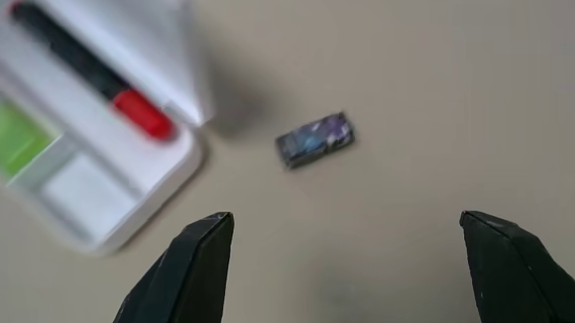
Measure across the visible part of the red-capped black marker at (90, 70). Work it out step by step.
True size ≈ 1.4 cm
Edge pixels: (84, 78), (99, 60)
Apparent size = √((99 - 84)² + (78 - 60)²) = 23 px
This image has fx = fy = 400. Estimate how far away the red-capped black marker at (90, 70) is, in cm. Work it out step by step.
Distance from the camera = focal length · true size / apparent size = 400 · 1.4 / 23 = 24.3 cm
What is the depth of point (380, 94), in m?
0.24
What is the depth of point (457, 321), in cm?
20.4
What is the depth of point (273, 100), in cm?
23.9
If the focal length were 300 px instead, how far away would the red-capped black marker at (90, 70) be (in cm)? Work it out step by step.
Distance from the camera = focal length · true size / apparent size = 300 · 1.4 / 23 = 18.3 cm
